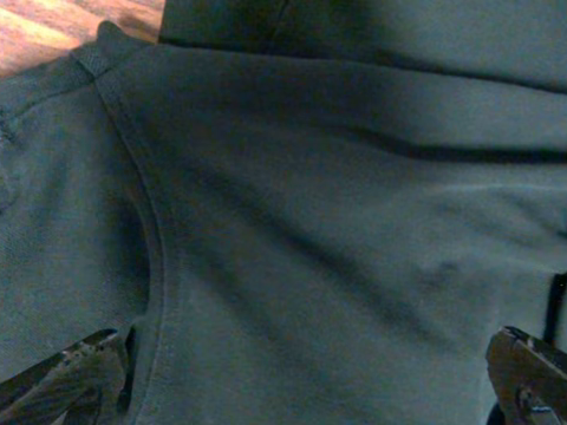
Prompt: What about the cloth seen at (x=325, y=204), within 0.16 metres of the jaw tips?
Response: Yes

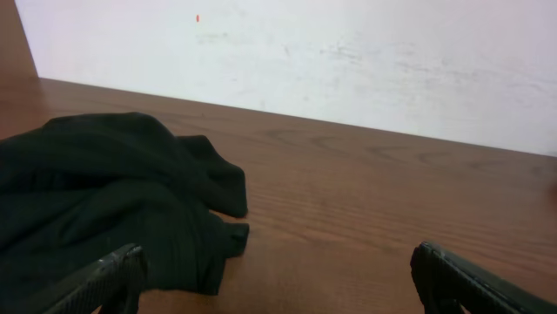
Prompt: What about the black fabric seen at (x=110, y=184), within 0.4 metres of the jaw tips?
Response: Yes

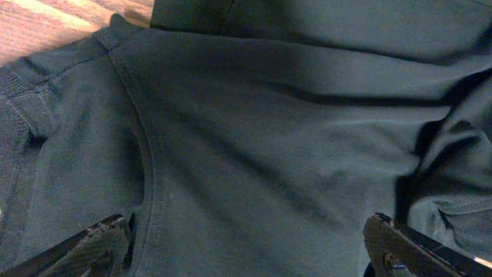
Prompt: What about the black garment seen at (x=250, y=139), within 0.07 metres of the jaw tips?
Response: No

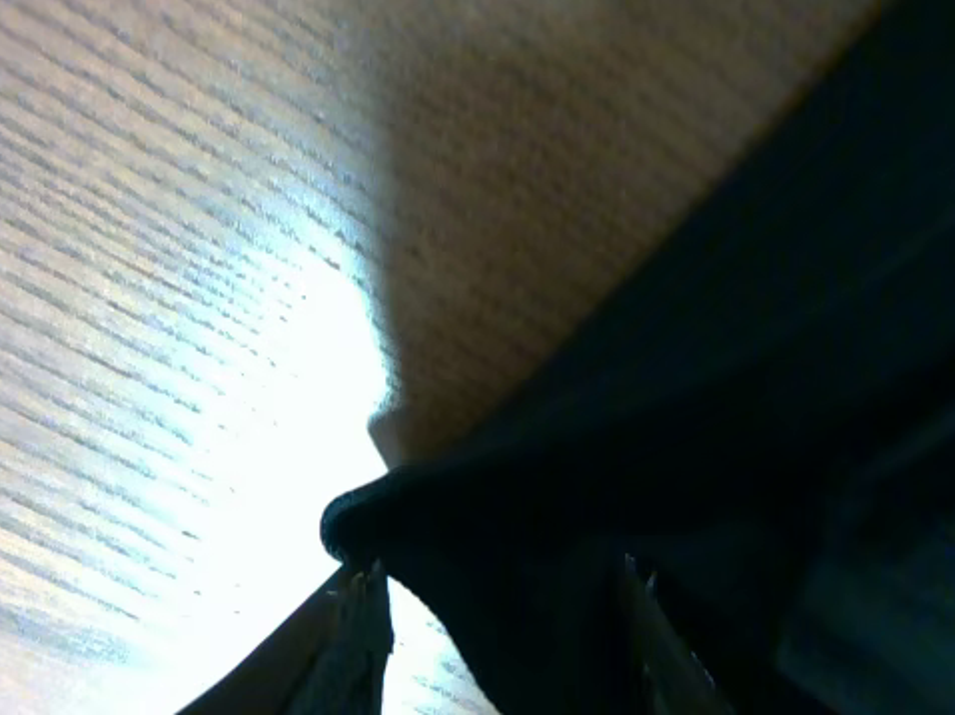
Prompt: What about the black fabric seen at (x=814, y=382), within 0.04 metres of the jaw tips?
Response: No

